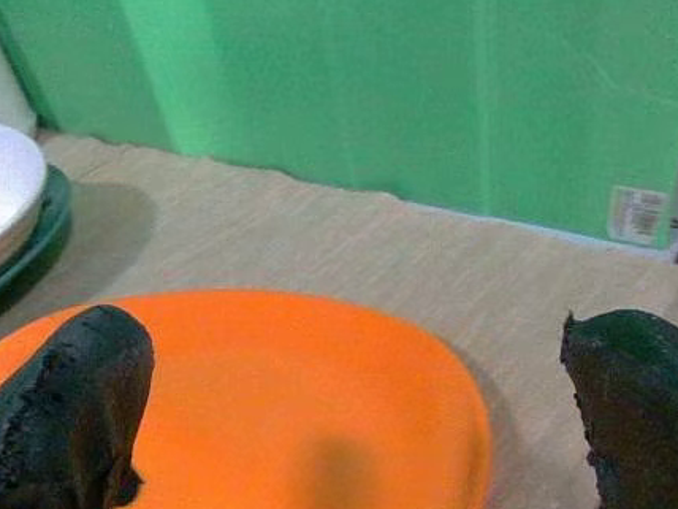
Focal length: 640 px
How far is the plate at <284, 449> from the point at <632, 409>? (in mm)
It comes to 165mm.
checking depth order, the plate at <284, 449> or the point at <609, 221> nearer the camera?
That would be the plate at <284, 449>.
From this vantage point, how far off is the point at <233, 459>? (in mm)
Roughly 228mm.
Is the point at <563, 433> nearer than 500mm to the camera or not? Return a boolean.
true
